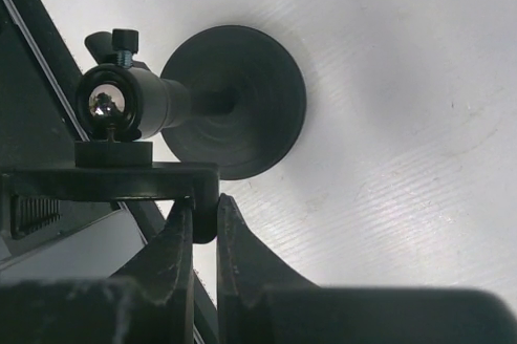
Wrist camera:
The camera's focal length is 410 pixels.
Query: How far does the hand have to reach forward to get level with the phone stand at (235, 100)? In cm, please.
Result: Approximately 14.0 centimetres.
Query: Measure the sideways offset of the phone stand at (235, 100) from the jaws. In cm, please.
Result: Right: 2.0 centimetres.
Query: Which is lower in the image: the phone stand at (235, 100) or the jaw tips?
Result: The jaw tips.
